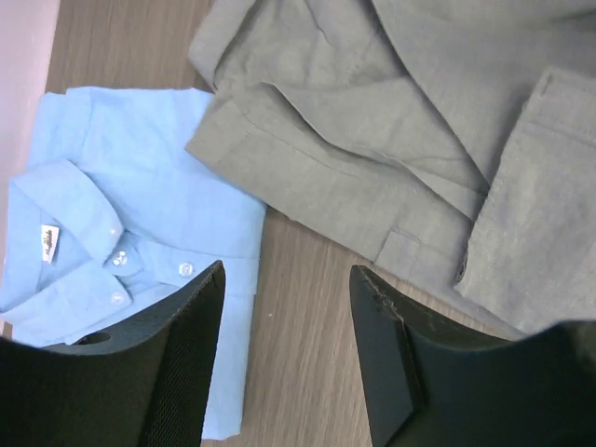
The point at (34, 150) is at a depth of 32 centimetres.
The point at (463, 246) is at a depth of 25 centimetres.
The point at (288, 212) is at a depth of 28 centimetres.
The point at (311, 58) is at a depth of 29 centimetres.
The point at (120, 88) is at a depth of 33 centimetres.
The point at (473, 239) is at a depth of 25 centimetres.
